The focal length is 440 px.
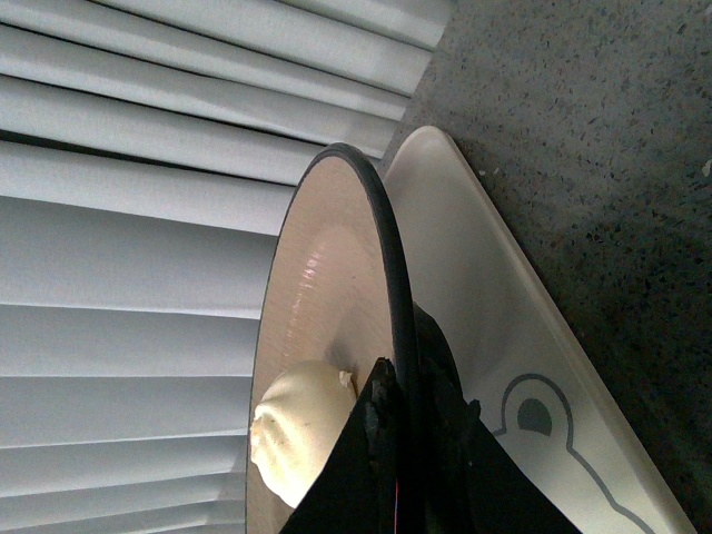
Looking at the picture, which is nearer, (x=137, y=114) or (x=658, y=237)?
(x=658, y=237)

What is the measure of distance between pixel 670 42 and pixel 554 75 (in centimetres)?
4.7

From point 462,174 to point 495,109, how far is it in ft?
0.11

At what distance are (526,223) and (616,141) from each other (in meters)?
0.05

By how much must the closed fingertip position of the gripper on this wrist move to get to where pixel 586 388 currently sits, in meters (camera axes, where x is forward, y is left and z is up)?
(0.040, -0.066, -0.015)

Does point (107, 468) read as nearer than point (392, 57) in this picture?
No

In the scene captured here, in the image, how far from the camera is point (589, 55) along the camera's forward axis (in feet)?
0.53

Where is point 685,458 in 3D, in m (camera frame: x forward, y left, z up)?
(0.117, -0.088, -0.050)

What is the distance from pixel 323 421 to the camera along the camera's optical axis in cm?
15.5

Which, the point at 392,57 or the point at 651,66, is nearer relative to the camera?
the point at 651,66

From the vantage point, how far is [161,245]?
0.38 m

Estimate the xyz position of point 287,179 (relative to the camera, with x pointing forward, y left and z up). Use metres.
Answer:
(0.336, 0.052, 0.070)

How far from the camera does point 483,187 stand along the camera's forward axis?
214mm

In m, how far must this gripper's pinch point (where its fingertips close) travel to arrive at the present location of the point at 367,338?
0.06

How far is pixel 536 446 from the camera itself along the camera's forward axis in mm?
162

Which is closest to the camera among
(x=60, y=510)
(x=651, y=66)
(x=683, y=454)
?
(x=683, y=454)

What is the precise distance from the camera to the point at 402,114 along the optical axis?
0.31m

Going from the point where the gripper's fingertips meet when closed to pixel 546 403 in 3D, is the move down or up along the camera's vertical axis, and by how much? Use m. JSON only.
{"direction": "down", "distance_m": 0.025}

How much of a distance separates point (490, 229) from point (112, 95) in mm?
239

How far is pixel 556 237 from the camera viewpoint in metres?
0.17

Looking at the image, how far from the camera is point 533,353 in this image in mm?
168

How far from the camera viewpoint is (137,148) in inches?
11.59

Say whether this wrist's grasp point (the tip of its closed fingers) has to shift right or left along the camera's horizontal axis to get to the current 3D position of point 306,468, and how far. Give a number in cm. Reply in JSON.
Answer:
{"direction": "left", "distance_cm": 2.5}

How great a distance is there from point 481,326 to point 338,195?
87mm

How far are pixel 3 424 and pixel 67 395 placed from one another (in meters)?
0.07

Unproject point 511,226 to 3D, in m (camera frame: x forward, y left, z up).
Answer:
(0.192, -0.067, 0.020)

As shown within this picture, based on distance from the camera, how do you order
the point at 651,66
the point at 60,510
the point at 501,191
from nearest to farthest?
1. the point at 651,66
2. the point at 501,191
3. the point at 60,510
